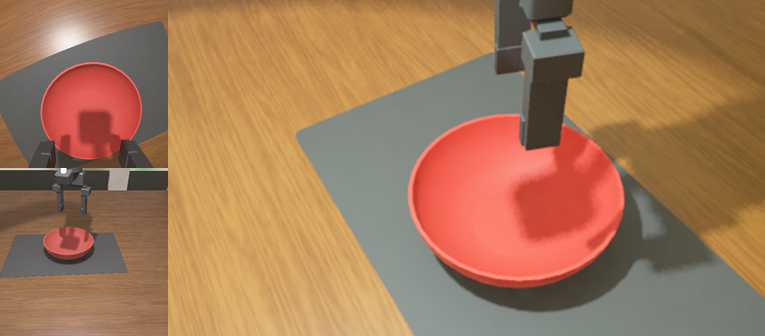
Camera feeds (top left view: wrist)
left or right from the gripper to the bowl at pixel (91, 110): right
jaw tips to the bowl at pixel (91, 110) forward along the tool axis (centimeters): 15.9
